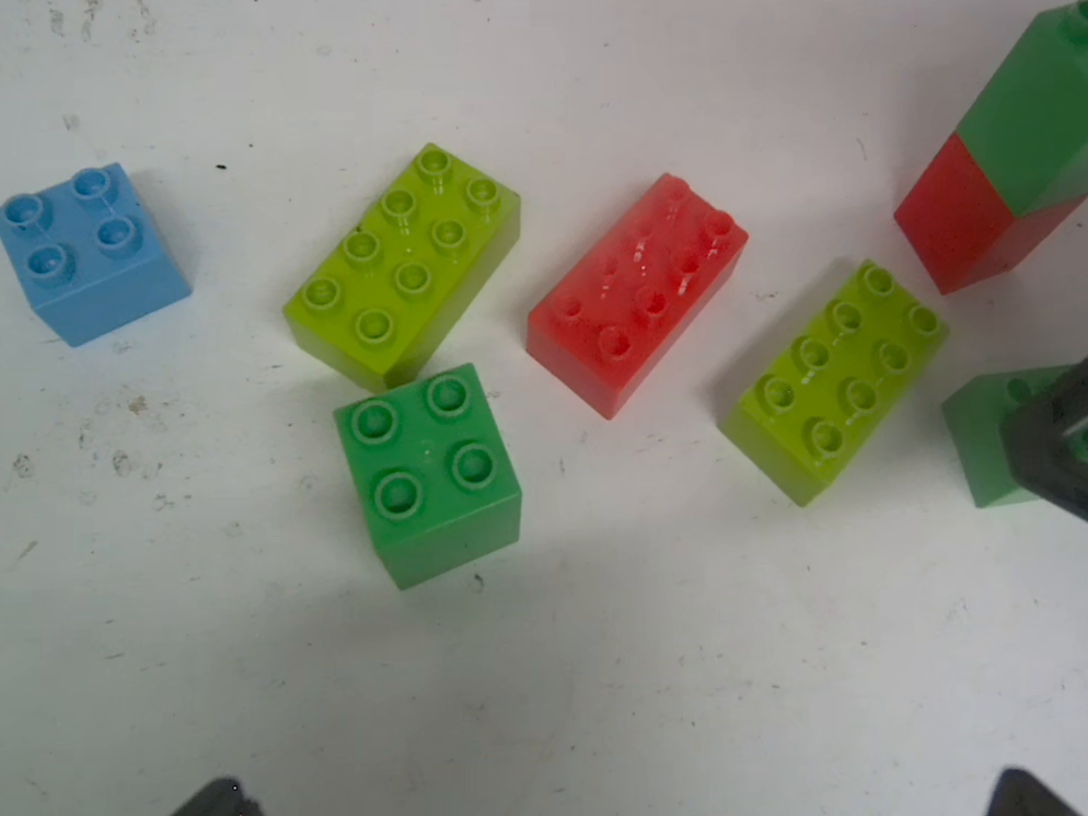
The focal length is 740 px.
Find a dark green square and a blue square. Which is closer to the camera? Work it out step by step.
Dark green square: at (431, 472), depth ≈ 15.5 cm
Blue square: at (89, 249), depth ≈ 18.4 cm
Depths: 15.5 < 18.4
Closer to the camera: dark green square
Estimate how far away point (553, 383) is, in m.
0.210
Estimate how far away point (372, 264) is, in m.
0.192
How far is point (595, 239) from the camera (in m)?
0.231
